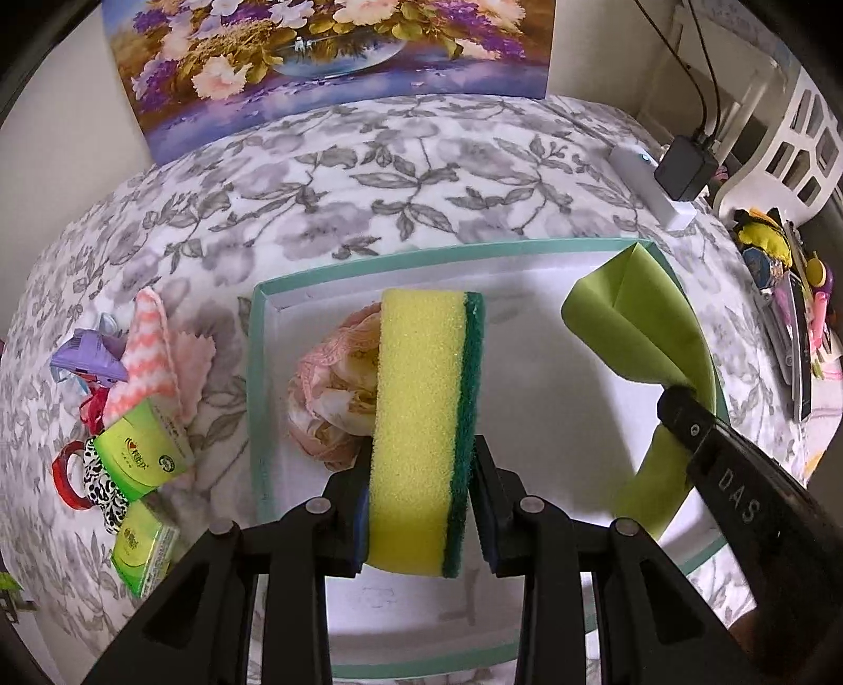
Judging by the image, how wide do you think the sponge seen at (431, 331) is? [centimeters] 2.8 cm
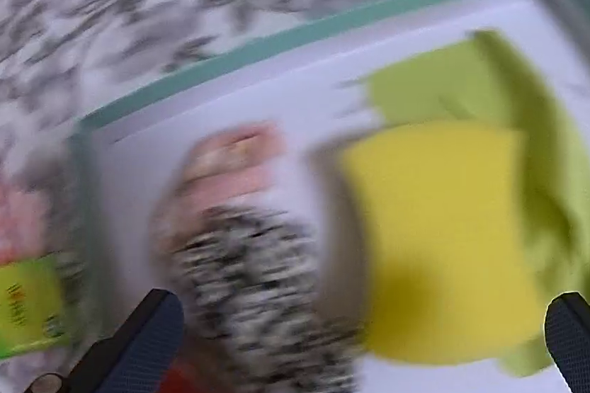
Judging by the image, how wide do you think the yellow sponge seen at (452, 291) is? [centimeters] 6.0 cm
